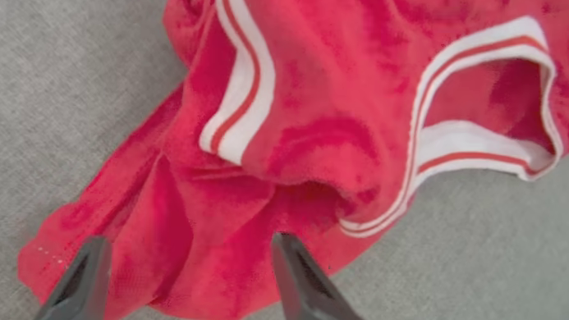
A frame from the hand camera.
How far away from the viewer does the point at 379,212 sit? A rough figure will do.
Looks like 5 in.

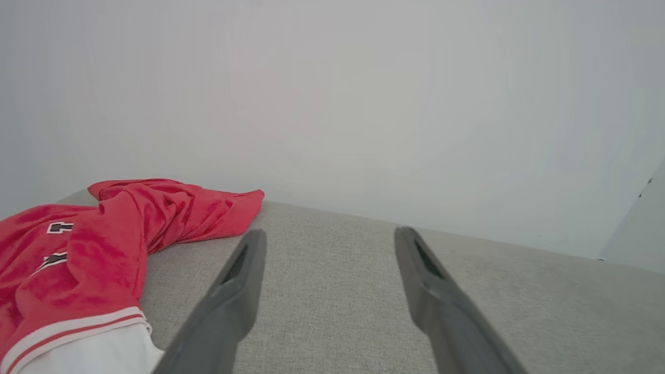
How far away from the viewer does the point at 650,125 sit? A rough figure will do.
Looks like 24 in.

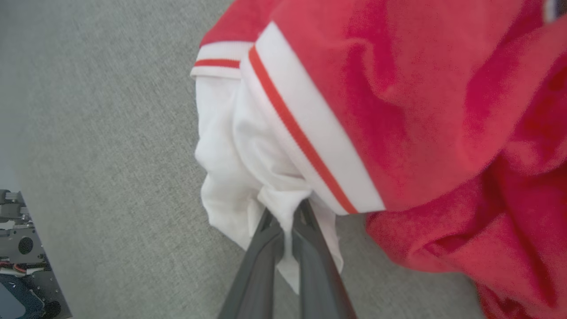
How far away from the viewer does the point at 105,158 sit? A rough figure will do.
Looks like 5 in.

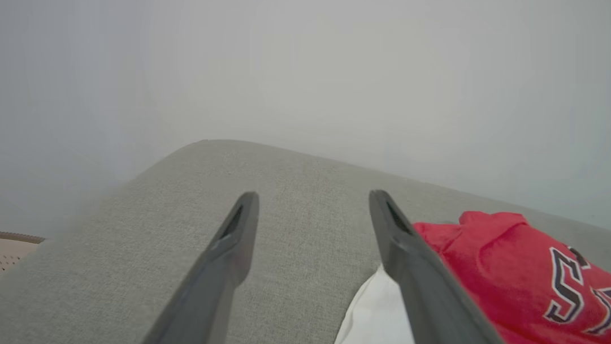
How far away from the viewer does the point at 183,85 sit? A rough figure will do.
Looks like 23 in.

